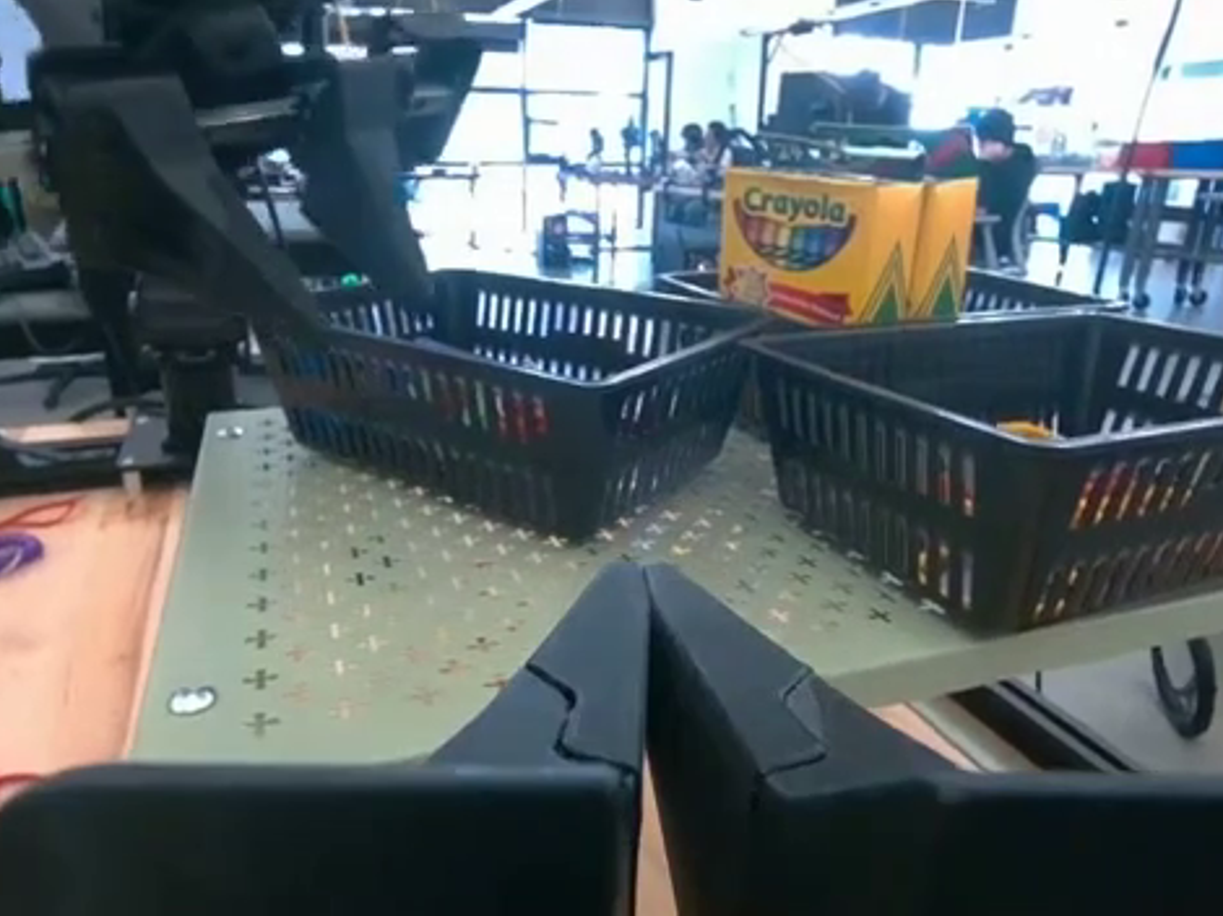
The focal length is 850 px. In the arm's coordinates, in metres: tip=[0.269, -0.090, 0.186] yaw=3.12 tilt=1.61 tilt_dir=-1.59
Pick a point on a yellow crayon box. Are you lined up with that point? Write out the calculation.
Yellow crayon box: pixel (815, 245)
Going straight down, the gripper lands at: (634, 911)
Gap right in the picture ≈ 0.078 m
Gap up in the picture ≈ 0.220 m
Picture right, in the arm's axes = (cos(yaw), sin(yaw)) = (cos(3.12), sin(3.12)) = (-1.000, 0.022)
Picture up, in the arm's axes = (-sin(yaw), cos(yaw)) = (-0.022, -1.000)
Move = gap right * picture right + gap up * picture up = 0.078 * (-1.000, 0.022) + 0.220 * (-0.022, -1.000) = (-0.083, -0.218) m
New position = tip + move = (0.269, -0.090) + (-0.083, -0.218) = (0.186, -0.308) m
Length of the move = sqrt((-0.083)^2 + (-0.218)^2) = 0.233 m
Lined up (within 0.02 m)? 0.233 >= 0.02, so no
